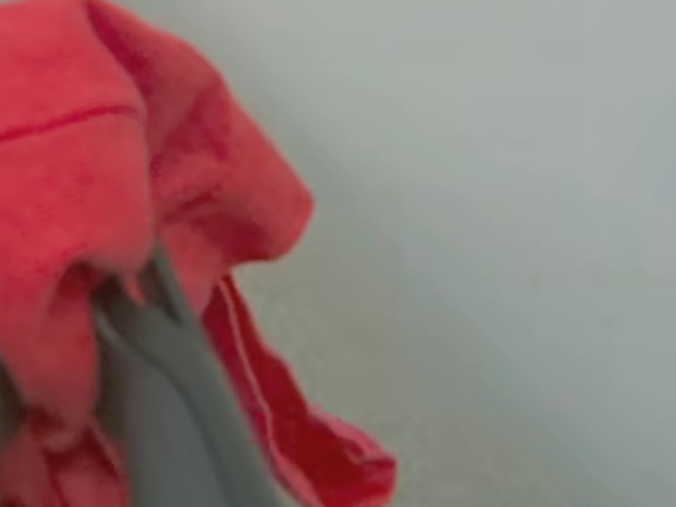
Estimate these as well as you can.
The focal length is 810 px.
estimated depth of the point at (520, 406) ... 60.9 centimeters
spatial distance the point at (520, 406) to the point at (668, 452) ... 8.4 centimeters
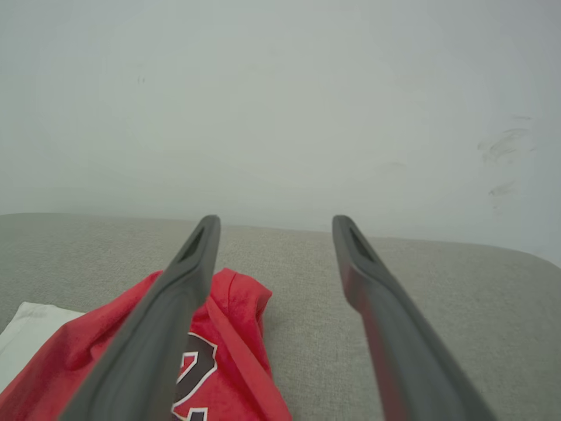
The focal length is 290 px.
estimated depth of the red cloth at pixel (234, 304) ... 25.6 centimeters
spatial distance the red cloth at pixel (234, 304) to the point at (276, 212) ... 44.4 centimeters
